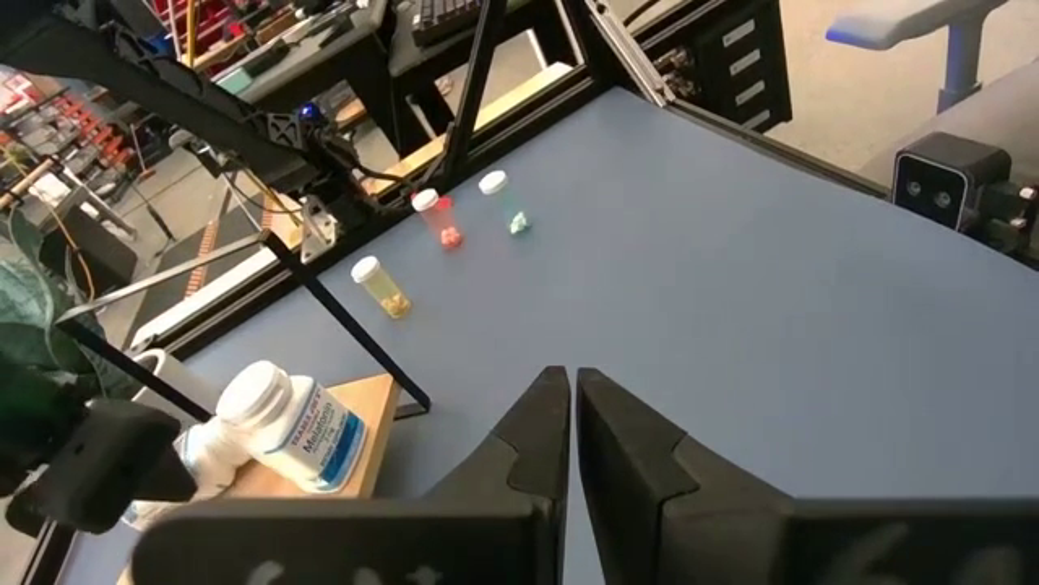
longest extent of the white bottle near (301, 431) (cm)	9
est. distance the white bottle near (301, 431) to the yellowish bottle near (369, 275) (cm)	20
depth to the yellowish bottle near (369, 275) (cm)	48
